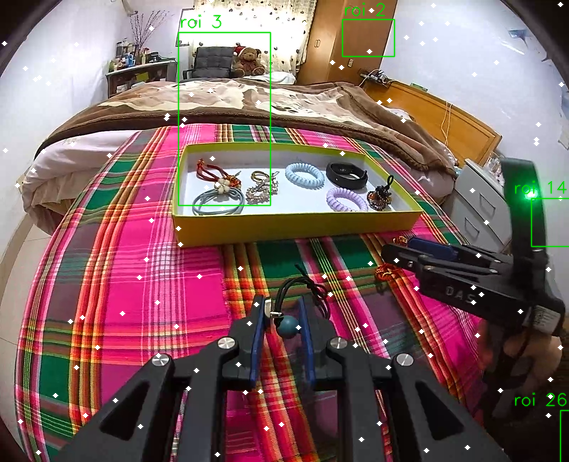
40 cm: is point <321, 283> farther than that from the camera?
No.
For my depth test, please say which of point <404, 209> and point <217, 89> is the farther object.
Point <217, 89>.
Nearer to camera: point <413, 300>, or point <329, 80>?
Point <413, 300>.
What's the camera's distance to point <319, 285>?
17.2 cm.
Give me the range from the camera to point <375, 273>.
19.4 cm.
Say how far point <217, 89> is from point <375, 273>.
130.9 cm.
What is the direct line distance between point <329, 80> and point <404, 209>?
198.4 cm.
